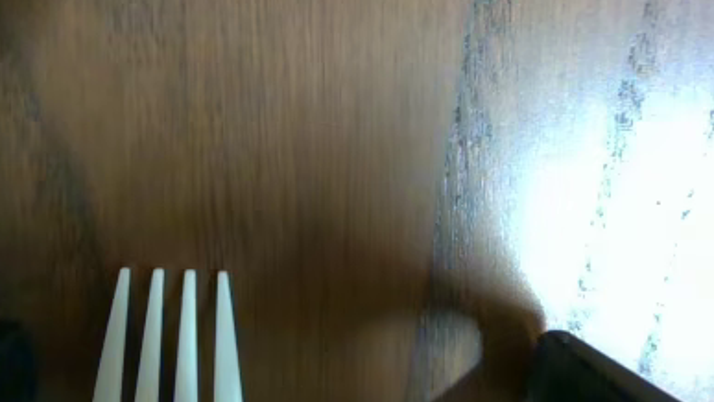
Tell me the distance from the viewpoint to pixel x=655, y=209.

It's about 97 millimetres away.

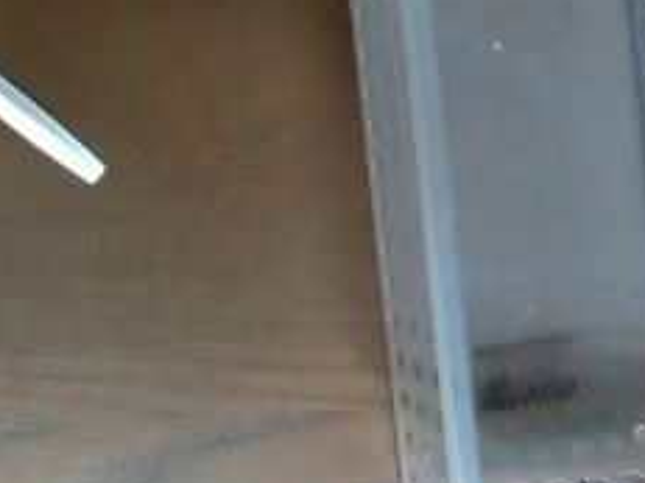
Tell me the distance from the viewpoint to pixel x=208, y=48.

It's about 325 millimetres away.

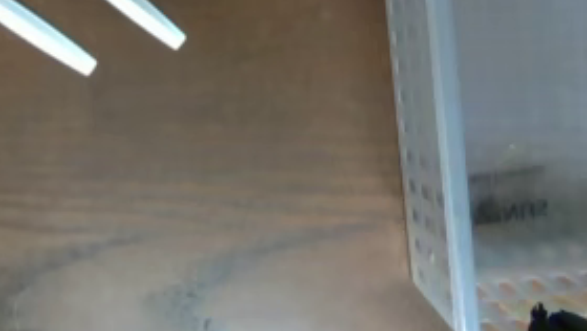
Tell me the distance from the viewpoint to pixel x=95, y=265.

It's about 312 millimetres away.

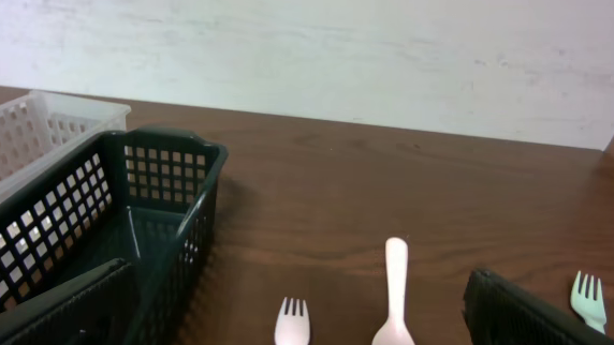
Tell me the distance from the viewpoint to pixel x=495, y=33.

It's about 537 millimetres away.

